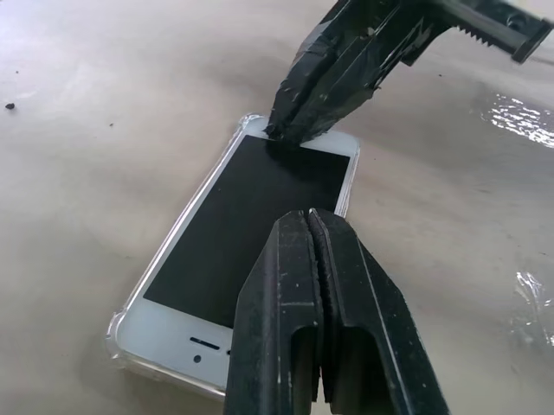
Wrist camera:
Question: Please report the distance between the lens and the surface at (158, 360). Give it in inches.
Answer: roughly 4.2 inches

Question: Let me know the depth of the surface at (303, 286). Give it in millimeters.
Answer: roughly 63 millimeters

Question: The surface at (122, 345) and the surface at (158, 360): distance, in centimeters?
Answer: roughly 1.3 centimeters

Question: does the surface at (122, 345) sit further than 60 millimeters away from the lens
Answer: yes

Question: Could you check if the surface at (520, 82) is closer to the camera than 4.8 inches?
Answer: no

